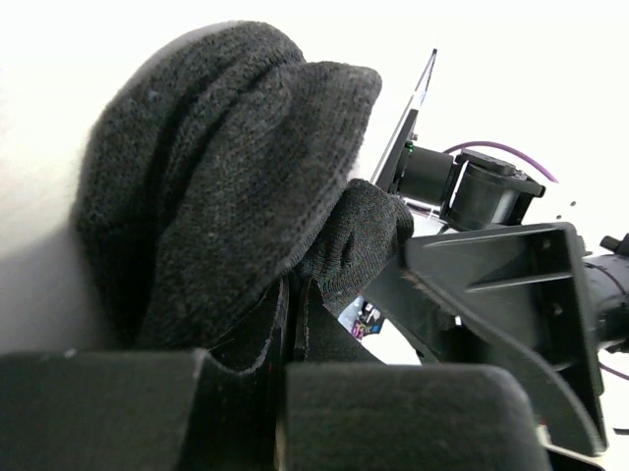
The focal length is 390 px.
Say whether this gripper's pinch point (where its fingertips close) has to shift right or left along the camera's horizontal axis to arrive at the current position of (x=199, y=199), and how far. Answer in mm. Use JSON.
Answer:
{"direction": "left", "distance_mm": 23}

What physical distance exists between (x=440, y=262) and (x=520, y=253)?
0.154 ft

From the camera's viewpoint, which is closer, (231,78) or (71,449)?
(71,449)

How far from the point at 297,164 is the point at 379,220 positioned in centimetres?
5.7

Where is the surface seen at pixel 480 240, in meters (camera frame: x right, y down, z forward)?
(0.073, 0.001, 0.168)

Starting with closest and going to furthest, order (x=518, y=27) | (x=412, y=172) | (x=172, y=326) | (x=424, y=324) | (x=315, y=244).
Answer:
(x=172, y=326), (x=315, y=244), (x=424, y=324), (x=412, y=172), (x=518, y=27)

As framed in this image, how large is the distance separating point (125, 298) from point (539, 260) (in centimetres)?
17.4

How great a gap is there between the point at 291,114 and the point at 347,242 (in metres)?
0.06

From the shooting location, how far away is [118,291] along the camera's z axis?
0.322 feet

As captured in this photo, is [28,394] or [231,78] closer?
[28,394]

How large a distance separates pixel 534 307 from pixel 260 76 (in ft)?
0.51

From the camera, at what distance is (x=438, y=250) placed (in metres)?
0.16

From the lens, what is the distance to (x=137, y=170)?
0.09 m

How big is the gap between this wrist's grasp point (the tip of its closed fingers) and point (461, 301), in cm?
6.9

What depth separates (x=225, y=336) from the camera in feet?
0.29

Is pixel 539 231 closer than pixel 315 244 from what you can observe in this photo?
No

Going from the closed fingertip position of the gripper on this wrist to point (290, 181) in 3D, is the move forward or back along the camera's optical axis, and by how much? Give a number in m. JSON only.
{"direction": "back", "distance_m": 0.041}

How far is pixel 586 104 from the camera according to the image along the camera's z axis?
1.991 ft

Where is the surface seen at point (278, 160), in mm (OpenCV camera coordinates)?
(-10, -22, 108)

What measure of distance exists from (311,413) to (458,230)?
1.445 ft

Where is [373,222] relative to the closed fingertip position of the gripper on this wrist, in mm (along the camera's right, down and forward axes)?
(30, -24, 3)

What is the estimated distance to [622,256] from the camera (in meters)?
0.26

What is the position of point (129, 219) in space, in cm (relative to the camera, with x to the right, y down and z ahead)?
(-4.4, -0.4, 9.1)

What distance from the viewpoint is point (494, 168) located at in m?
0.41

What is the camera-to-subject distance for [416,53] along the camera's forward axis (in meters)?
0.42

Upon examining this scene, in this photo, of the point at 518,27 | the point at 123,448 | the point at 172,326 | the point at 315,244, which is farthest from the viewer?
the point at 518,27

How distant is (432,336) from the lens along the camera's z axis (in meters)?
0.22
